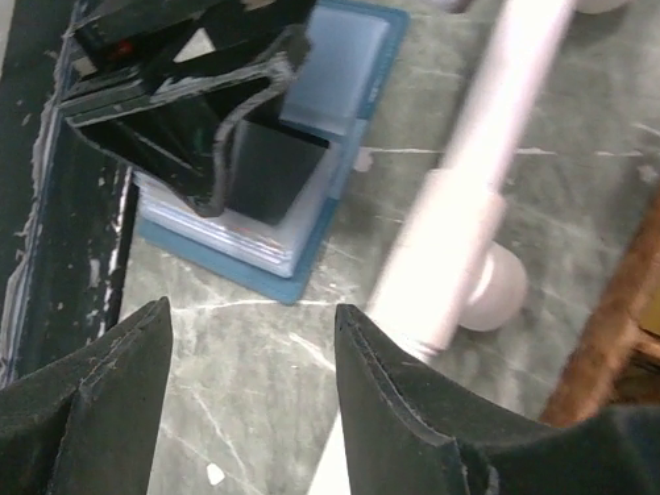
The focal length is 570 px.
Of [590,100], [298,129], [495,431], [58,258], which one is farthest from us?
[58,258]

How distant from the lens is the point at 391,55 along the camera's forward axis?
296 millimetres

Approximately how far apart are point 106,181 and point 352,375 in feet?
0.885

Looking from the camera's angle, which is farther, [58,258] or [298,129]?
[58,258]

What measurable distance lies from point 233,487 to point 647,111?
0.849ft

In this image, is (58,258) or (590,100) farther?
(58,258)

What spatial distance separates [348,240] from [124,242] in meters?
0.133

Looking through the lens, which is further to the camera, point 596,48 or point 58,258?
point 58,258

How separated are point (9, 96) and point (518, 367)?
1.141ft

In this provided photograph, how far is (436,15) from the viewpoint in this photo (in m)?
0.295

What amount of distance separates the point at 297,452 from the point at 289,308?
7.0cm

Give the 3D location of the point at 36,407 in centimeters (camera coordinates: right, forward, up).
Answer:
(-4.1, 7.6, -2.2)

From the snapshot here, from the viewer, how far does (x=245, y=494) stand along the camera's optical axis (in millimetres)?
280

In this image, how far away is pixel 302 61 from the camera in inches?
6.68

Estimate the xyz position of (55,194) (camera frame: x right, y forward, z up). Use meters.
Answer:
(-0.172, 0.341, 0.033)

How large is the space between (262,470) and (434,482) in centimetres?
24.3

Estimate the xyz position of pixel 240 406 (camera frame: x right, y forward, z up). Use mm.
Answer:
(-46, 288, -81)

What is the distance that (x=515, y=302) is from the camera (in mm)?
240

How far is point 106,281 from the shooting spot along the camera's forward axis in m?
0.321

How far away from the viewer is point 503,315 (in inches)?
9.43

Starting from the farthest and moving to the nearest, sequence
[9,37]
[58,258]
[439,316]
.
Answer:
[9,37]
[58,258]
[439,316]

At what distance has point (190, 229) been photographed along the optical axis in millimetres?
305

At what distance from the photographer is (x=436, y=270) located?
21.3 cm
